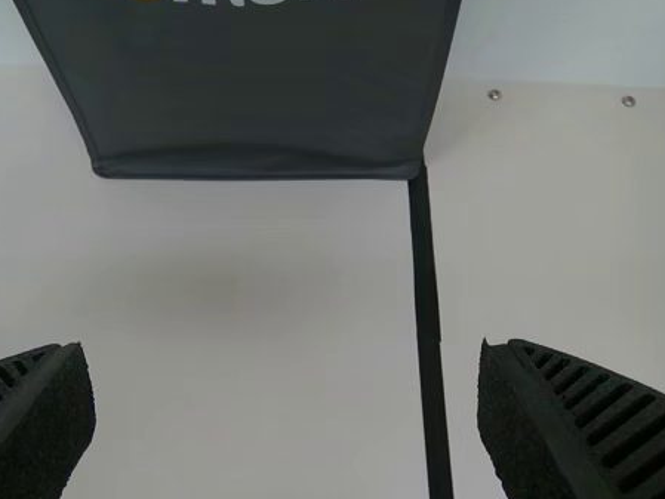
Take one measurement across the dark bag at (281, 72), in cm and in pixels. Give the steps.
Physical size ≈ 28.9 cm
Edge pixels: (52, 72), (442, 72)
Size in pixels = 442 − 52 = 390 px
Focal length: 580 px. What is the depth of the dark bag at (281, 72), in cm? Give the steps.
Depth = focal length × physical size ÷ size in pixels = 580 × 28.9 ÷ 390 = 43.0 cm
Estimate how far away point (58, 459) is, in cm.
10.1
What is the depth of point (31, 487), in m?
0.091
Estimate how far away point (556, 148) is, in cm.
56.3
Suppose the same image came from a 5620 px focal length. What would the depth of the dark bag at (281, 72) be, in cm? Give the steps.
Depth = focal length × physical size ÷ size in pixels = 5620 × 28.9 ÷ 390 = 416.5 cm
